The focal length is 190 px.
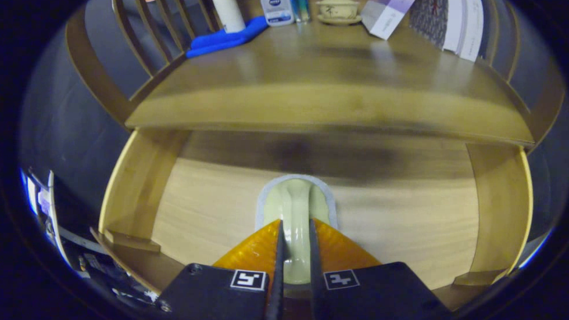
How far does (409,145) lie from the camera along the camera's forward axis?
221 mm

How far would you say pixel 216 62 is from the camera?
23.0 centimetres

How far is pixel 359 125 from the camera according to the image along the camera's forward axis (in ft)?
0.390

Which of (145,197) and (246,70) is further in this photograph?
(145,197)

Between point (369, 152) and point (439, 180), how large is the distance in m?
0.114

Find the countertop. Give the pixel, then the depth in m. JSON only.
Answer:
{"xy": [326, 69], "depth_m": 0.159}

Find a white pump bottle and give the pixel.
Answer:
(226, 5)

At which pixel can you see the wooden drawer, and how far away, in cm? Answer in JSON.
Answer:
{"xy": [140, 184], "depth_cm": 21.9}

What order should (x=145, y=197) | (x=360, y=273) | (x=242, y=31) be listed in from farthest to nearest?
1. (x=242, y=31)
2. (x=145, y=197)
3. (x=360, y=273)

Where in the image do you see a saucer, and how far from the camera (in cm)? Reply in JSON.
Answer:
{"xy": [339, 21], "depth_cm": 23.0}

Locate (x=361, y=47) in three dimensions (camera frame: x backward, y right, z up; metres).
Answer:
(-0.177, 0.095, 0.159)

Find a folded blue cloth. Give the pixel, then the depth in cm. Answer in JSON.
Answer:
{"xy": [225, 40], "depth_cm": 25.6}

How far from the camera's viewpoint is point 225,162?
267 mm

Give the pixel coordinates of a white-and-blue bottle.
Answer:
(276,5)

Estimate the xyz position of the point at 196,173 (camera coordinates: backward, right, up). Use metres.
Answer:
(-0.266, -0.135, -0.027)

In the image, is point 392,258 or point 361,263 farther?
point 392,258

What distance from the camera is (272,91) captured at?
0.156 meters

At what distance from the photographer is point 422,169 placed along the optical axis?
0.200 meters

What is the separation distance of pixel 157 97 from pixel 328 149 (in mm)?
267

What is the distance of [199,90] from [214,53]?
0.464ft

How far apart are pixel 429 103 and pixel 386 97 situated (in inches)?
1.60

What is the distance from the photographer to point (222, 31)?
29.6 cm

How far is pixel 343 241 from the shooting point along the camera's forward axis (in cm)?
10.8
